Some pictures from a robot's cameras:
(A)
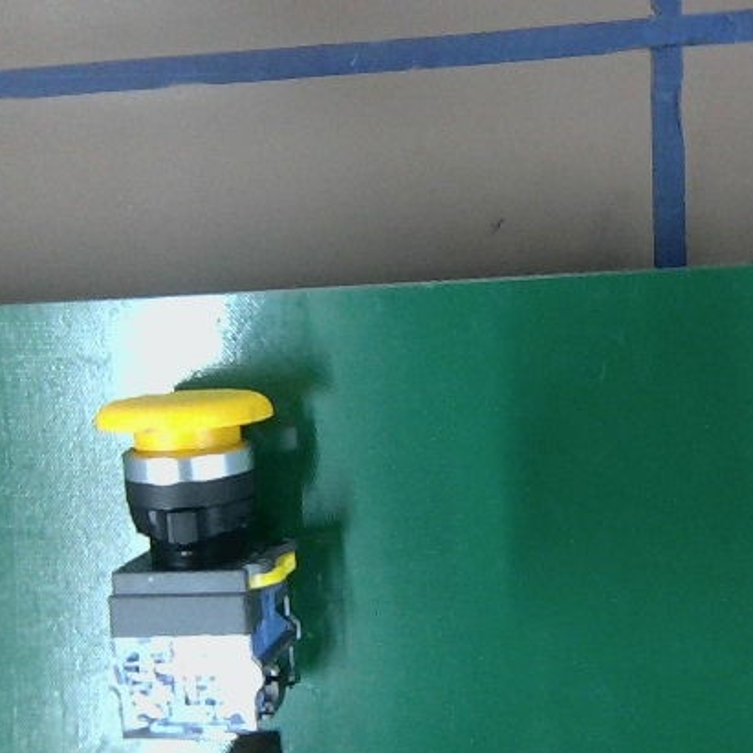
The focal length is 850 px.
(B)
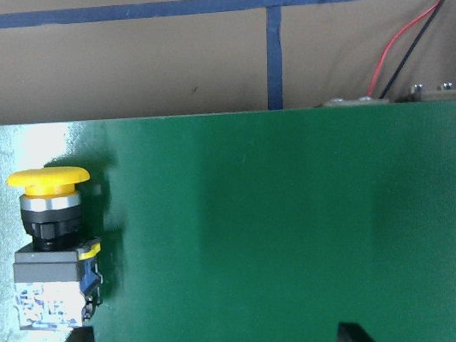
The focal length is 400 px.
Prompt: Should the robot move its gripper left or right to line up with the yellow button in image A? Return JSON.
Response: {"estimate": "left"}

